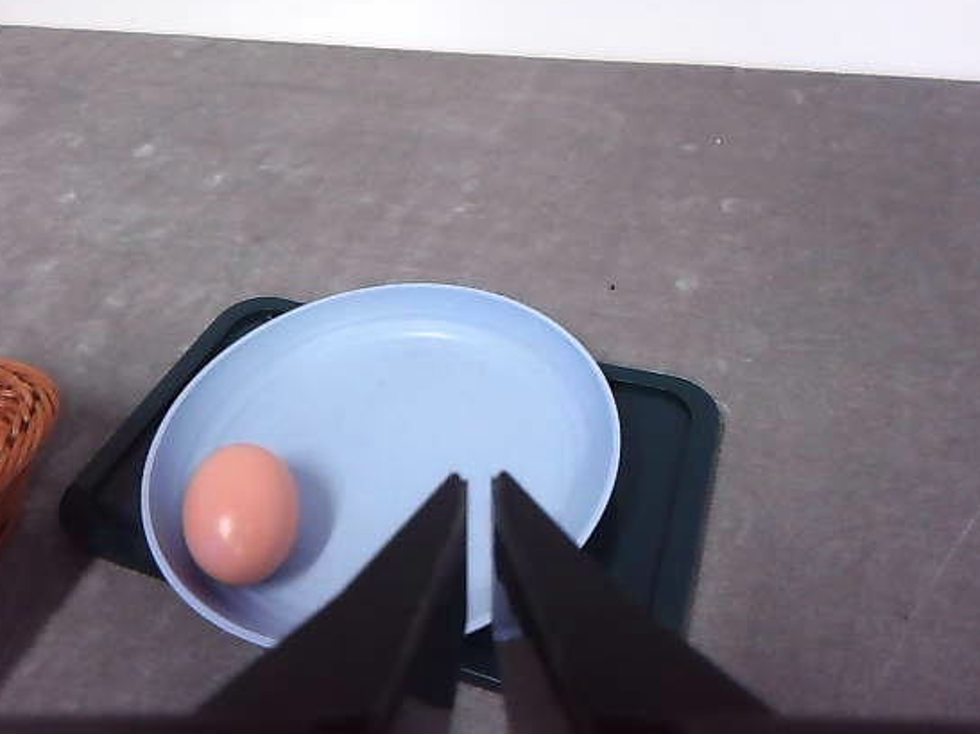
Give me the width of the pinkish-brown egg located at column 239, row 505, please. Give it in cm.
Approximately 4.2 centimetres.
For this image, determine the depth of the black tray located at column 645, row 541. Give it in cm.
Approximately 32.6 centimetres.
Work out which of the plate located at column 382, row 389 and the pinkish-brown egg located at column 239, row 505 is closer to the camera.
The pinkish-brown egg.
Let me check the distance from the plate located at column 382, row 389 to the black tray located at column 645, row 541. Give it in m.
Approximately 0.142 metres.
